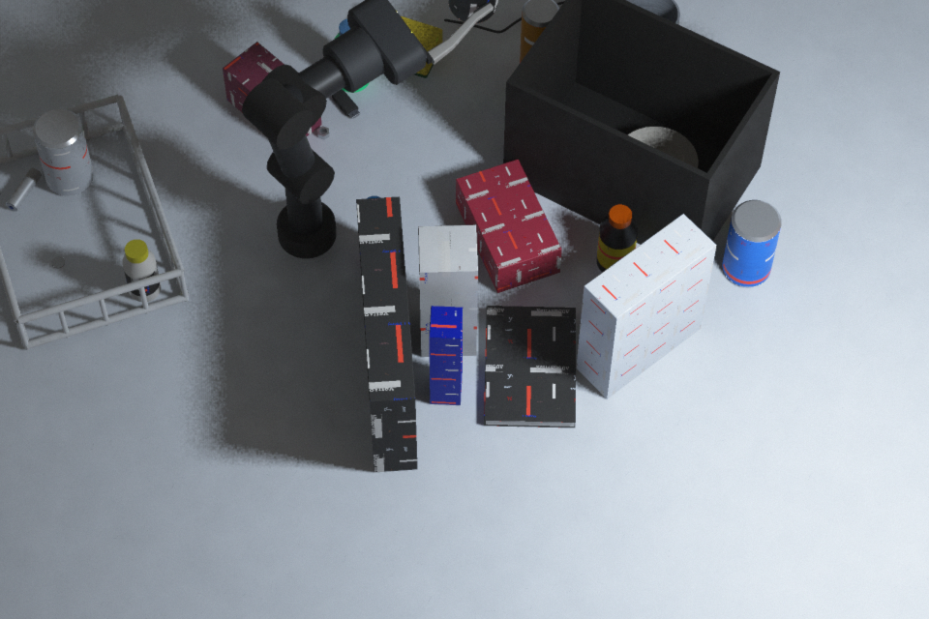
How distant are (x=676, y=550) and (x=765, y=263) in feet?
1.37

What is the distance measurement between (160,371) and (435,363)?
1.261 feet

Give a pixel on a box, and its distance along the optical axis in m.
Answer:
(445, 355), 2.834 m

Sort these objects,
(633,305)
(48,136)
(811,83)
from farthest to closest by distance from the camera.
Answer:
1. (811,83)
2. (48,136)
3. (633,305)

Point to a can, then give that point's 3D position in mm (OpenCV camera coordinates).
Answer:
[751,243], at (375, -87, 2944)

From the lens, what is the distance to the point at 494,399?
293.3 cm

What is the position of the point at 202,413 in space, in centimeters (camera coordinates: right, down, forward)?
(-34.2, 13.6, 293.9)

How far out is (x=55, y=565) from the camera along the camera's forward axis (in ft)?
9.28

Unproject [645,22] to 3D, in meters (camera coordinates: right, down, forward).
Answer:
(0.243, -0.384, 3.015)

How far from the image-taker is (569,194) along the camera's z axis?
3.08 meters

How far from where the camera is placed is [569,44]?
3097 mm

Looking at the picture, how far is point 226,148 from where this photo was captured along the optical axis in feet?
10.35

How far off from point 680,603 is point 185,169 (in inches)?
36.44

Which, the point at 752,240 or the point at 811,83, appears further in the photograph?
the point at 811,83

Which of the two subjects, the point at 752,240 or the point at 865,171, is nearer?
the point at 752,240

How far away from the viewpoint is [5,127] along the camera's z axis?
3079mm

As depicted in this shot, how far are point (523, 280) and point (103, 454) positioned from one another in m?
0.60

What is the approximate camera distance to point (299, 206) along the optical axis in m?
2.98

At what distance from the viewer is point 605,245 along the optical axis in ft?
9.82
